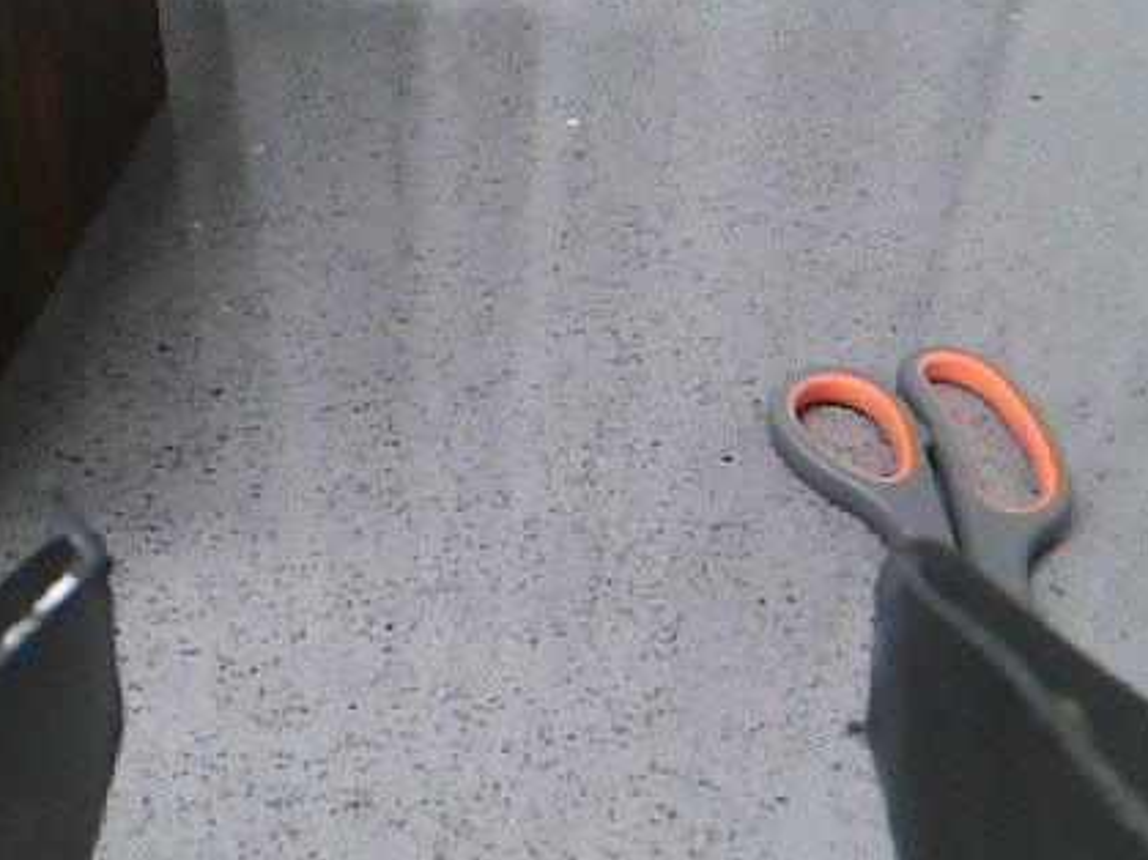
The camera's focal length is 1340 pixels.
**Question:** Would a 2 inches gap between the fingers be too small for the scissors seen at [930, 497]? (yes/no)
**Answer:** yes

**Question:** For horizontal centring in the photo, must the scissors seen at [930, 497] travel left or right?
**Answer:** left

